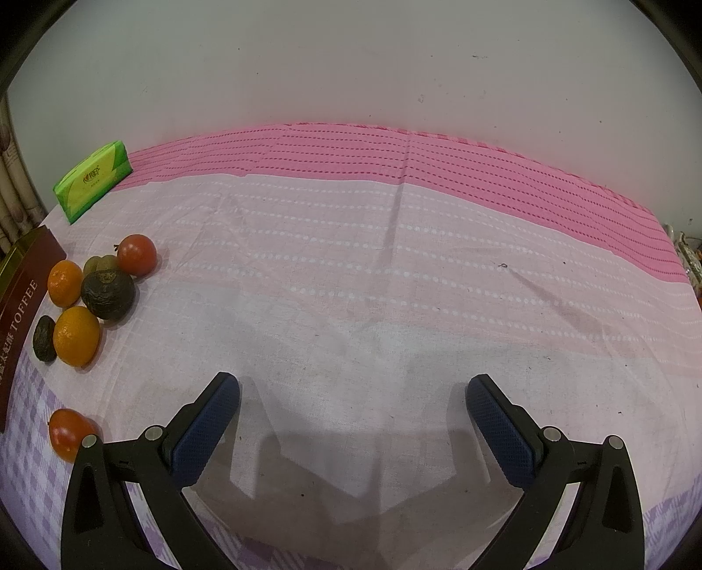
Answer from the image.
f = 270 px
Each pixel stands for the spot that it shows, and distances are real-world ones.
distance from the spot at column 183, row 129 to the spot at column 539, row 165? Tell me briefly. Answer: roughly 0.549 meters
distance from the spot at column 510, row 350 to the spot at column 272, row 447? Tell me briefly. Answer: roughly 0.123 meters
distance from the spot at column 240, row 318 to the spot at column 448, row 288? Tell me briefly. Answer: roughly 0.115 meters
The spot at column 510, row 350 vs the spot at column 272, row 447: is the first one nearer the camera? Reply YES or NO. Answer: NO.
